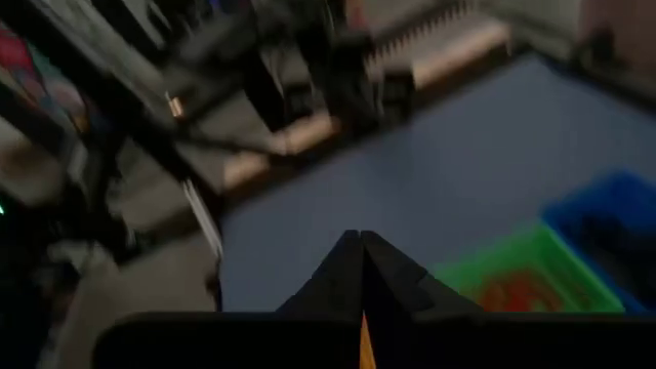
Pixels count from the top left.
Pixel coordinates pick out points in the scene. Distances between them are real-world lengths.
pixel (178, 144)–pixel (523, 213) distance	23 inches
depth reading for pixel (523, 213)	18 inches
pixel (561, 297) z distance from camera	15 inches
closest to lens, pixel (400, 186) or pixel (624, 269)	pixel (624, 269)
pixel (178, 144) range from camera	25 inches
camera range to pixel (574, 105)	22 inches
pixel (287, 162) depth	28 inches
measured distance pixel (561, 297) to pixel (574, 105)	14 inches
